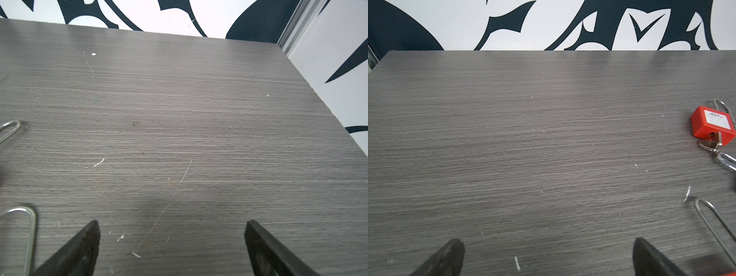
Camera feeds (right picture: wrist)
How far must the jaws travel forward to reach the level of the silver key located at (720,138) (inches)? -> 5.4
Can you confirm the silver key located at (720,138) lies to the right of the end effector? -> Yes
